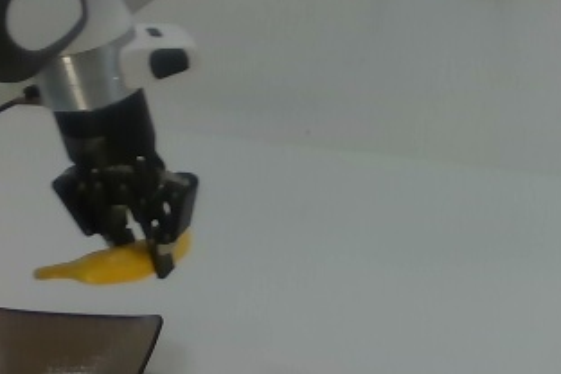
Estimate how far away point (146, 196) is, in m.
0.916
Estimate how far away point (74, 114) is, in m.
0.881
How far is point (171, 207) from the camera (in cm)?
90.9
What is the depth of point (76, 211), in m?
0.953
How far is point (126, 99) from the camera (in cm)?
88.2
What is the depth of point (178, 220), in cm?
91.4
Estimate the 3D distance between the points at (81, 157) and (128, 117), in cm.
5.1
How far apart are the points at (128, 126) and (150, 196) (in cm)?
7.1
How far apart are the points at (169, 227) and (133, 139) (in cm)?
8.6
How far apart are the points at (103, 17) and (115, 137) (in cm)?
9.9
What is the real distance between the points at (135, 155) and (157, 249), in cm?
9.8
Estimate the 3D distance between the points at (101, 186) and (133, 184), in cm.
2.8
